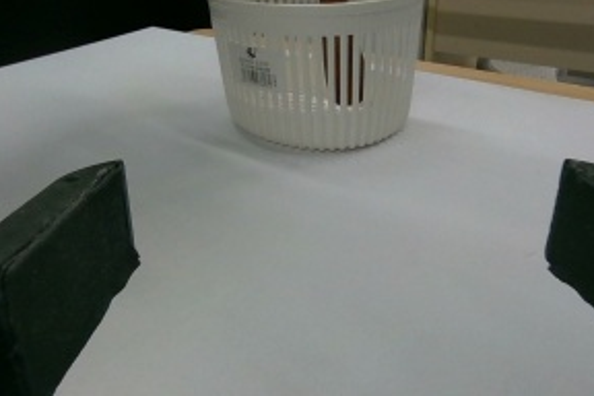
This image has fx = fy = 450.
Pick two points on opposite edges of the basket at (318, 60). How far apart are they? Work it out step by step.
Physical size ~ 15.2 cm
Edge pixels: (227, 97), (421, 2)
Apparent size = sqrt((421 - 227)**2 + (97 - 2)**2) = 216 px
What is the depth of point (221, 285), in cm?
20.6
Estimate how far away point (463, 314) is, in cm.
18.5
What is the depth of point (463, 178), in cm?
27.7
